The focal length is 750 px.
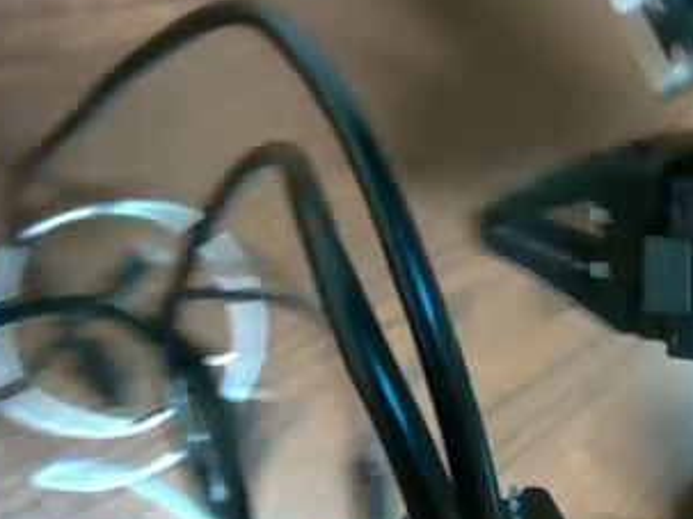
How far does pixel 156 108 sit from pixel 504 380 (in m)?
0.222

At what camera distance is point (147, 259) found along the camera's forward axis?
0.343m

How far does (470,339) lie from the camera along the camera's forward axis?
1.307 ft

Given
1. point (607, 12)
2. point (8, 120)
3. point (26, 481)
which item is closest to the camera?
point (26, 481)

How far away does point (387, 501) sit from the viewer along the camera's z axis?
14.29 inches

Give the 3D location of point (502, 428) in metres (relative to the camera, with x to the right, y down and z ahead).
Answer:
(0.085, 0.092, 0.395)

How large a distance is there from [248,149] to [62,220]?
0.285ft

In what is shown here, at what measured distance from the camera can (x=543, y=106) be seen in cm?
44.9

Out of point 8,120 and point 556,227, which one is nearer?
point 556,227

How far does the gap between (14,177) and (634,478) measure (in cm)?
36.0

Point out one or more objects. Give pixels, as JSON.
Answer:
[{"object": "black cord", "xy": [383, 197]}]

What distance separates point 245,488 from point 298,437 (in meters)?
0.031

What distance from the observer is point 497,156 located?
1.405 ft

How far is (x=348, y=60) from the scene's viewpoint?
401mm

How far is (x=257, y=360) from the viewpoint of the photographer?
0.352 meters

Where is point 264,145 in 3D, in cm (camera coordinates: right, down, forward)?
(-3.8, -5.5, 37.4)

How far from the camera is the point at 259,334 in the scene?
355 mm

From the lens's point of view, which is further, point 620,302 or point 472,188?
point 472,188
